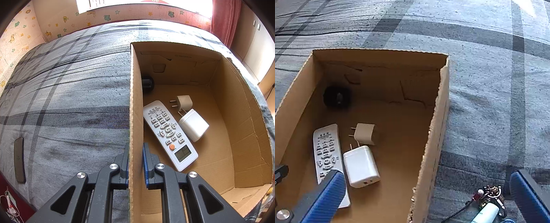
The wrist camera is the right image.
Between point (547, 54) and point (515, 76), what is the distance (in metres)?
0.120

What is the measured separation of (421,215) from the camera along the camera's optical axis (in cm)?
18.5

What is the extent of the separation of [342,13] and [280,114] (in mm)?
415

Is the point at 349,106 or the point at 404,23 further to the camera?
the point at 404,23

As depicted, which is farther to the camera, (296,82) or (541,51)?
(541,51)

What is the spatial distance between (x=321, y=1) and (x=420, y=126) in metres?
0.616

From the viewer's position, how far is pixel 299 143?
0.283 meters

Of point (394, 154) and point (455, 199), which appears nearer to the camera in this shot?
point (455, 199)

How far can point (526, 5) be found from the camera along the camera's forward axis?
45.9 cm

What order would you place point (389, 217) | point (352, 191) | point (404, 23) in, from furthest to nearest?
point (404, 23), point (352, 191), point (389, 217)

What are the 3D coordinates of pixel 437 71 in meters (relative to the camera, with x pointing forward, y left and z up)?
(0.258, -0.031, 0.053)

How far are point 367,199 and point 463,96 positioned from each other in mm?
226

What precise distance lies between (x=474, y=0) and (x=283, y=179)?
23.48 inches

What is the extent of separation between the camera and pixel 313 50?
28.4cm

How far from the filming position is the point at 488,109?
0.316m

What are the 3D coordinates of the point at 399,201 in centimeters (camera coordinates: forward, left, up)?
(26.2, 2.0, -12.5)

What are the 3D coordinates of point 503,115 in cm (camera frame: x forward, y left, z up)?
(30.6, -14.9, -0.7)

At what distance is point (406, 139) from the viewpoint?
1.009ft

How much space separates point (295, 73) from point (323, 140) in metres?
0.238

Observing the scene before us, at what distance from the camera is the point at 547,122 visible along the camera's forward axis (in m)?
0.283

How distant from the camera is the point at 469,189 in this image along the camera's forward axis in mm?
261

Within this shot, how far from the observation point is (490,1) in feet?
1.563

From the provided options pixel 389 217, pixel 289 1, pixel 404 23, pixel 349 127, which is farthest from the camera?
pixel 289 1
